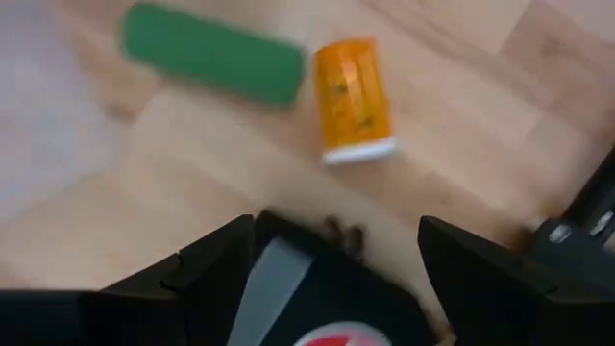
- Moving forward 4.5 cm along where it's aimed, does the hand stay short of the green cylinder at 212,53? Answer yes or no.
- Yes
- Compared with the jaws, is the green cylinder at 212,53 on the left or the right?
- Left
